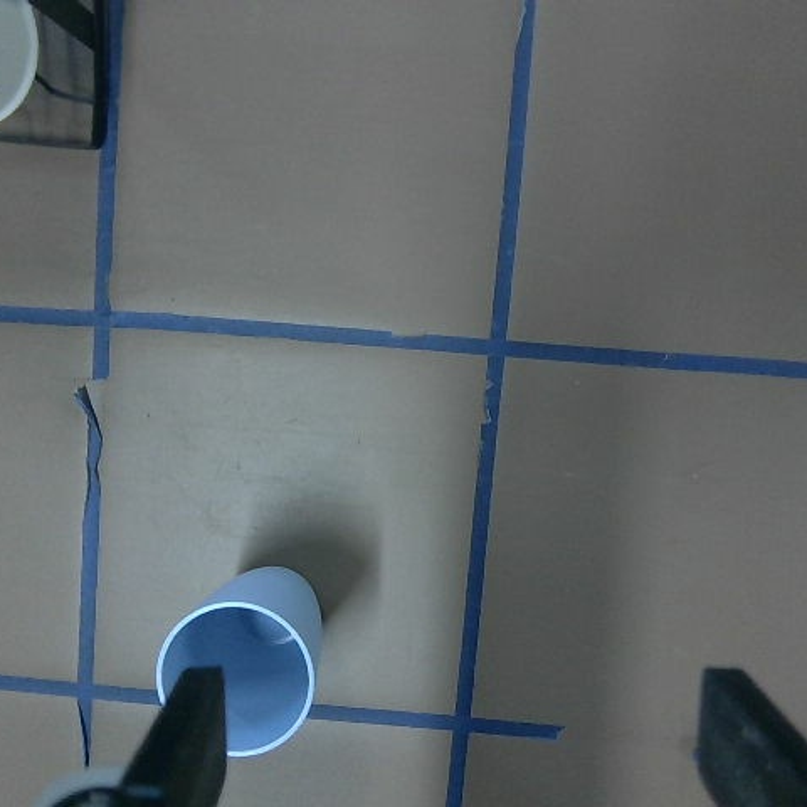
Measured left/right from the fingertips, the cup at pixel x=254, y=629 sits 10.3 centimetres to the left.
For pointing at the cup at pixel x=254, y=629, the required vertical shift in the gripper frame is down.
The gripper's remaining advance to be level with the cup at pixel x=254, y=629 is 31.2 centimetres.
